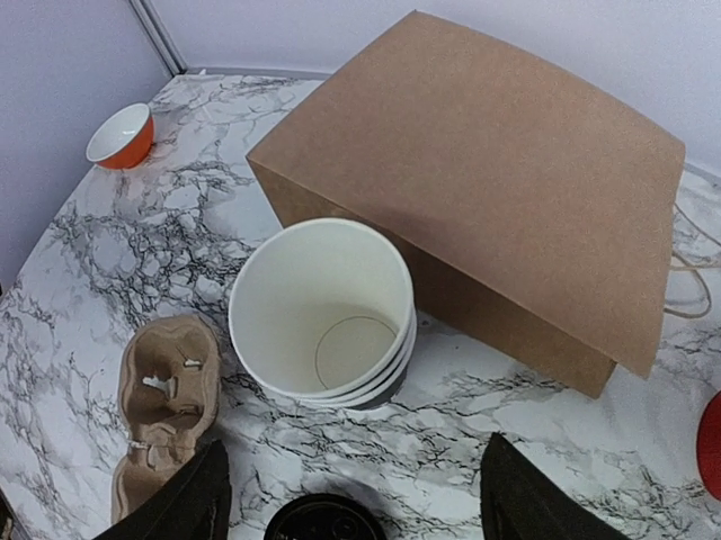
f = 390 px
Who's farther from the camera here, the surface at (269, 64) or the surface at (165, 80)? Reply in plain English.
The surface at (165, 80) is further.
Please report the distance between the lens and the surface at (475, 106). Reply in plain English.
It's 284 mm away.
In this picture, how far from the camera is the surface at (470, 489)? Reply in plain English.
Depth: 240 mm.
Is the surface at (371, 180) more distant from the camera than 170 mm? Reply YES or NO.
YES
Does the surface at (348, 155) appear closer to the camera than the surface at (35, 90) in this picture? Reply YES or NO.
YES
